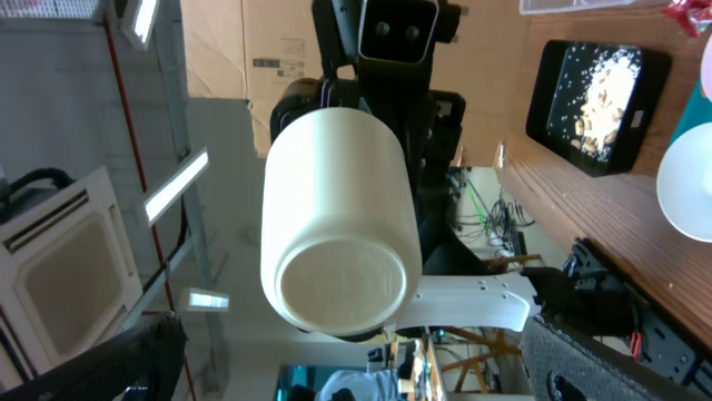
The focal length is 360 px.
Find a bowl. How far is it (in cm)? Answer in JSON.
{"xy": [685, 166], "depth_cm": 40.1}
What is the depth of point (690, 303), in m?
0.426
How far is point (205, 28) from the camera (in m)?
0.835
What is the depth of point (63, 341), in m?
1.978
